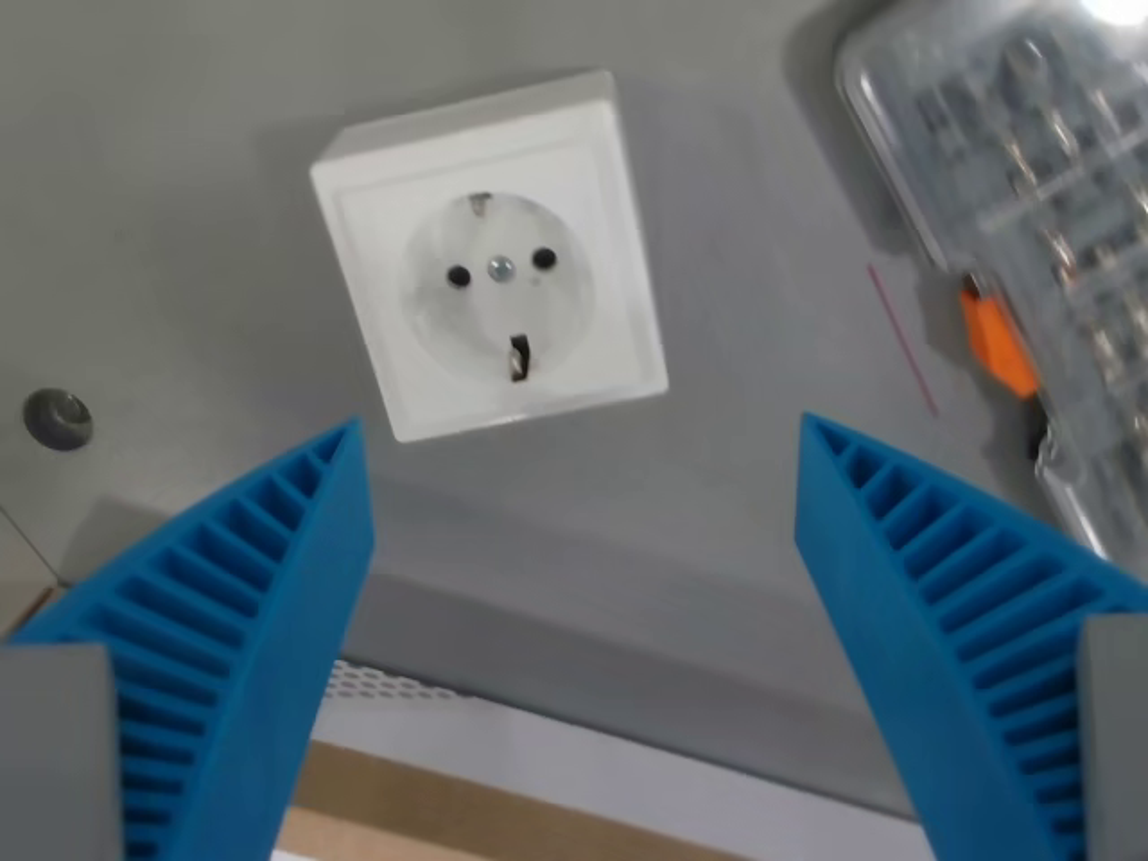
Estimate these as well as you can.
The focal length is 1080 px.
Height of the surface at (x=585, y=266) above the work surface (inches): 1.9
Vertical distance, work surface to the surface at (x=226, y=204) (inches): 0.0
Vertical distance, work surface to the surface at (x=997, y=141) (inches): 0.6
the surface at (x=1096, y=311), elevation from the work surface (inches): 0.8
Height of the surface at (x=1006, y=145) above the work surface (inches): 0.6
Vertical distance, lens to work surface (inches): 10.3
